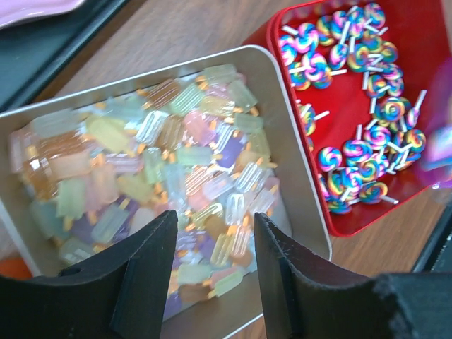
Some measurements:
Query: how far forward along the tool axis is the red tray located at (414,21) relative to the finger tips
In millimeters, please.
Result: 206 mm
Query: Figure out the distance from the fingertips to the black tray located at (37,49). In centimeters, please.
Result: 17 cm
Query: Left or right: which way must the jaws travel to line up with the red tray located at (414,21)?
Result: Right
